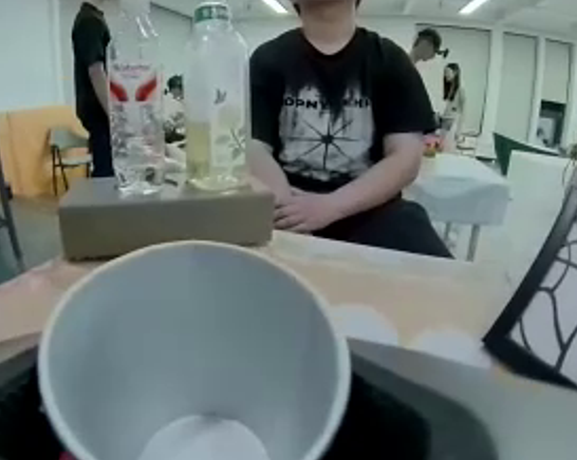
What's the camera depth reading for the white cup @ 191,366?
11.9cm
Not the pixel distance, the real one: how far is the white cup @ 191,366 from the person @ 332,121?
70.3cm
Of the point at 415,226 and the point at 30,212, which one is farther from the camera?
the point at 30,212
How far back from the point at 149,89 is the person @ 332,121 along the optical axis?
45.6cm
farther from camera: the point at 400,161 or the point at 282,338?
the point at 400,161
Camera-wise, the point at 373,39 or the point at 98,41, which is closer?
the point at 373,39
